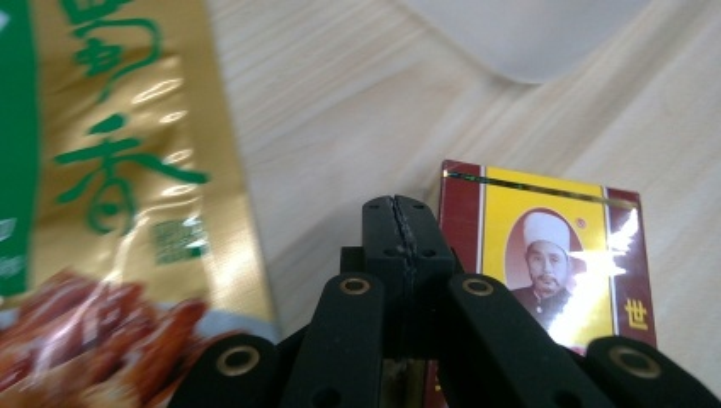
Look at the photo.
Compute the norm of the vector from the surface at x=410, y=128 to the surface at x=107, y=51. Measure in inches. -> About 4.4 inches
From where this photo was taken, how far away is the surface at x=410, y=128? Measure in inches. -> About 5.3 inches
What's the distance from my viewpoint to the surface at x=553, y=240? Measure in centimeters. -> About 12.1 centimeters
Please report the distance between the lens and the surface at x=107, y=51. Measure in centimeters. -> About 12.9 centimeters
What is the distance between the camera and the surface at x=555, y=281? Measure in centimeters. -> About 11.7 centimeters
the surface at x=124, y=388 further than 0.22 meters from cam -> No
